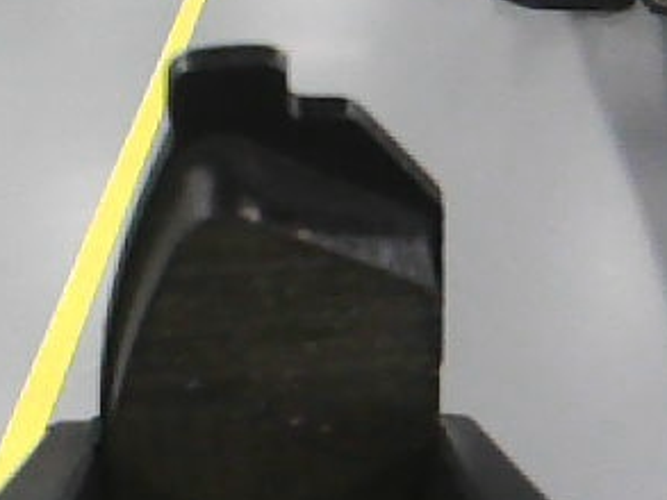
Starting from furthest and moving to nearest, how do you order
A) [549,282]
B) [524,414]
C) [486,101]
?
[486,101]
[549,282]
[524,414]

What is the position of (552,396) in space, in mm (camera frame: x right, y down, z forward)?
(327, 220, 1724)

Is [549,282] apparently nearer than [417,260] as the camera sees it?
No

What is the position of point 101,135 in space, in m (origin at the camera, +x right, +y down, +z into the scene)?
(-0.490, -0.243, 2.335)

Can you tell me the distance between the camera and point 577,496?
5.092 ft

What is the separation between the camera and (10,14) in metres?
2.89

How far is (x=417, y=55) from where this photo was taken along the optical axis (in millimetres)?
2767

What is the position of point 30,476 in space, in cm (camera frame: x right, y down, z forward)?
(-3.3, 2.5, 12.1)

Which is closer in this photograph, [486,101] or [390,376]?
[390,376]

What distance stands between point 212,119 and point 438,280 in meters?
0.03

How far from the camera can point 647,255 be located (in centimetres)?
205.7

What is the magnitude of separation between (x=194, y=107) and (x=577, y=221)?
2075 millimetres

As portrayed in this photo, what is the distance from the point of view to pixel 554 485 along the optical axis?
156.5 centimetres

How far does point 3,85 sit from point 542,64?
4.203 feet

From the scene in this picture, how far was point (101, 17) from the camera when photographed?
2.89 meters

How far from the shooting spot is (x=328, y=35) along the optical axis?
9.368 ft

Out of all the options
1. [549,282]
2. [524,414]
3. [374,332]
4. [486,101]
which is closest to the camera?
[374,332]

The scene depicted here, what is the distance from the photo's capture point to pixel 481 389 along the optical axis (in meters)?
1.73

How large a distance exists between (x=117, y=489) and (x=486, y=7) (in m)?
3.02

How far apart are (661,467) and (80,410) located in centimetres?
82.2

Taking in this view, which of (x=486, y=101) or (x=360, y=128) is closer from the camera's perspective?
(x=360, y=128)

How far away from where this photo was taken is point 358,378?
0.388 feet
